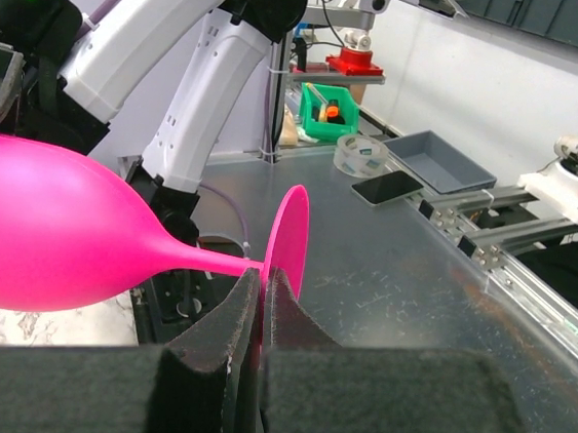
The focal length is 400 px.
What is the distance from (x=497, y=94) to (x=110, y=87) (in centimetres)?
246.4

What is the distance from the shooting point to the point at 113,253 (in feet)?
0.527

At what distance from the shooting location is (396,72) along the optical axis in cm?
303.8

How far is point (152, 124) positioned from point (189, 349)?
0.749 meters

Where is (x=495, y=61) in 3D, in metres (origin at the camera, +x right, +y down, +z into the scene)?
(1.167, -0.879, 2.295)

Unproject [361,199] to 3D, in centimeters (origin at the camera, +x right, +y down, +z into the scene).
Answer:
(13.8, -3.2, 76.9)

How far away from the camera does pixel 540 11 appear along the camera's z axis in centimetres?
197.8

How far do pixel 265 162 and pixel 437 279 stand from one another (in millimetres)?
412

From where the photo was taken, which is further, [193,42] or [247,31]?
[193,42]

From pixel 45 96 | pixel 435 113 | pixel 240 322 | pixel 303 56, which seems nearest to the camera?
pixel 240 322

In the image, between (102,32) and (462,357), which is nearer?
(462,357)

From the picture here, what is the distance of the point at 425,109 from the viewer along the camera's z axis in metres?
2.846

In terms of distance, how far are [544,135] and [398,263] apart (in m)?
1.946

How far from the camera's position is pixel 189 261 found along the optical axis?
169mm

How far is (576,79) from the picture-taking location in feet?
6.348

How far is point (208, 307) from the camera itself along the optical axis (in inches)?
19.90

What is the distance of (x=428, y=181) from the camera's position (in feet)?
8.279

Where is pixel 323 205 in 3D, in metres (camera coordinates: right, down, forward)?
(0.064, -0.019, 0.740)

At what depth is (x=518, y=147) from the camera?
225.8 centimetres

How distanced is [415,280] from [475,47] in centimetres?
228.1

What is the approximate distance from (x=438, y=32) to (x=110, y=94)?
9.003 ft

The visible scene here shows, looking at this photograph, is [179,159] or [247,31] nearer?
[247,31]

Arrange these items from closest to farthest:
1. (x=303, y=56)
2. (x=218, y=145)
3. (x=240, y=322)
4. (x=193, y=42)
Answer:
(x=240, y=322) < (x=193, y=42) < (x=218, y=145) < (x=303, y=56)
